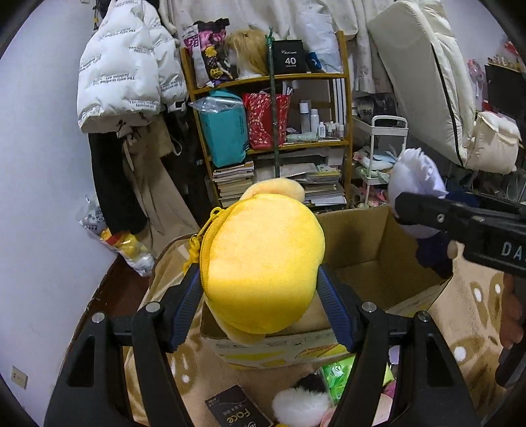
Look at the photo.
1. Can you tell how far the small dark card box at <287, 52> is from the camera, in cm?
64.2 centimetres
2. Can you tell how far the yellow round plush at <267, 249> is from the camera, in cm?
10.5 centimetres
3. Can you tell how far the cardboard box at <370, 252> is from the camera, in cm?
28.4 centimetres
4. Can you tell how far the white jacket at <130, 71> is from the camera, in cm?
39.2 centimetres
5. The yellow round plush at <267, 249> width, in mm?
60 millimetres
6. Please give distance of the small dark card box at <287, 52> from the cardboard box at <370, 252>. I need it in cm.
81.9 centimetres
